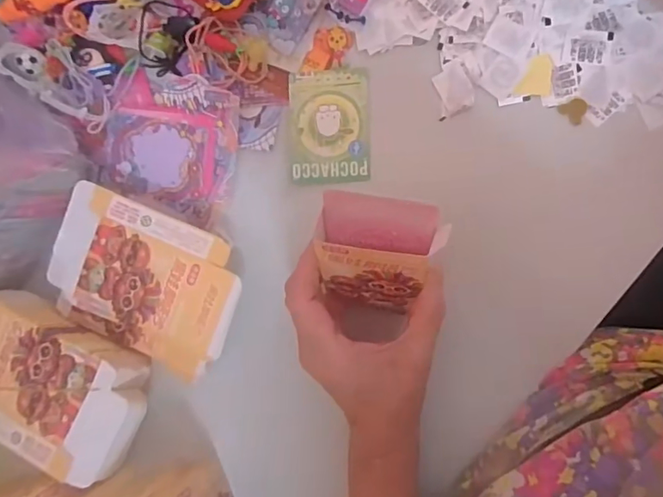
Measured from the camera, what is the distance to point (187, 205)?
407mm

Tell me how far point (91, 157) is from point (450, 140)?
0.927 feet

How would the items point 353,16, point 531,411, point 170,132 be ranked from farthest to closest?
point 170,132 > point 353,16 > point 531,411

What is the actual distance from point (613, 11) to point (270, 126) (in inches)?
10.28

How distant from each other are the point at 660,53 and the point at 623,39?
2.8 centimetres

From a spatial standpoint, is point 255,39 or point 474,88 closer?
point 474,88

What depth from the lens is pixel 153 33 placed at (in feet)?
1.278

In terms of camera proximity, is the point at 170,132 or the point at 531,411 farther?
the point at 170,132

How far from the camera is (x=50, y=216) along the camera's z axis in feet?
1.332

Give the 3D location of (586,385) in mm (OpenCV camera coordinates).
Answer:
(168, 89, 316)

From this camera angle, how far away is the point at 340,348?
30.2 cm

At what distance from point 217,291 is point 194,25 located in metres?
0.205

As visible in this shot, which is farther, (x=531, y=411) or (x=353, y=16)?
(x=353, y=16)

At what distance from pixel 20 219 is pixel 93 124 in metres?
0.087

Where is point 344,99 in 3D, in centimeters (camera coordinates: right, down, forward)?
(1.1, -11.4, 36.8)

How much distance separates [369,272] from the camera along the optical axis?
300mm

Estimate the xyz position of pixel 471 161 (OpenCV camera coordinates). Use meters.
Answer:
(0.104, -0.065, 0.349)

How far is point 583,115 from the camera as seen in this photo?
0.319 meters

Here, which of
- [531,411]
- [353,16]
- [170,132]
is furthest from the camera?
[170,132]

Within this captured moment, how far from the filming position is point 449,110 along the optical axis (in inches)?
13.56

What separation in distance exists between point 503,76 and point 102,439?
1.236 feet

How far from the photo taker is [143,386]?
405 millimetres

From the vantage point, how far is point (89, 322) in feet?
1.352
